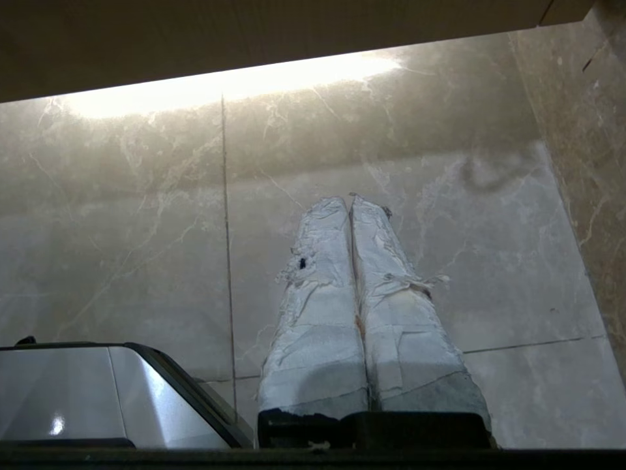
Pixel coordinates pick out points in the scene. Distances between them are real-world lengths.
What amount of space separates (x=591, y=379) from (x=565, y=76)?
0.442 m

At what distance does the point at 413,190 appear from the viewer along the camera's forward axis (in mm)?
692

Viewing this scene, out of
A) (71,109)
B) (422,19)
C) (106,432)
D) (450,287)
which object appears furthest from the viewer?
(71,109)

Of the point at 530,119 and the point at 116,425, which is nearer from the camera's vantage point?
the point at 116,425

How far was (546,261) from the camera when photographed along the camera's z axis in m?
0.637

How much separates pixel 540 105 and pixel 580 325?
0.364 m

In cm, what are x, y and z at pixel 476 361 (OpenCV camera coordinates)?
(23.4, 18.1, 59.9)

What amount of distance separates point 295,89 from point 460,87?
0.986ft

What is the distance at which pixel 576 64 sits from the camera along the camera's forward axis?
59.7 cm

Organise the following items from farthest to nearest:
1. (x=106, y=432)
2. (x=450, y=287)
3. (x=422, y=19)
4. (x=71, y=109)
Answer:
(x=71, y=109)
(x=450, y=287)
(x=422, y=19)
(x=106, y=432)

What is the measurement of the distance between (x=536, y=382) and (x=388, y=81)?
1.803 feet

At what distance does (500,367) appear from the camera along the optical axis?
59.3cm

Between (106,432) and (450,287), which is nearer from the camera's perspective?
(106,432)

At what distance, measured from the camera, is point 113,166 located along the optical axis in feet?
2.440

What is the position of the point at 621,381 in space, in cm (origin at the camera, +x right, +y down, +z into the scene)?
(43.2, 20.5, 57.9)

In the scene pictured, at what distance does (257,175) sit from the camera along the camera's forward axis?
718 mm

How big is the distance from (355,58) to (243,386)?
0.606m

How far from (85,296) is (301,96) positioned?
0.504 metres

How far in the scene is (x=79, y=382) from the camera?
400 millimetres

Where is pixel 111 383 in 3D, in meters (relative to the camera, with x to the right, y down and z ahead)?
(-0.195, 0.143, 0.399)

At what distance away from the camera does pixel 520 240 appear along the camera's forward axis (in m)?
0.651

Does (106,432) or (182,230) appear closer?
(106,432)

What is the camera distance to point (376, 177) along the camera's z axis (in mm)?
704
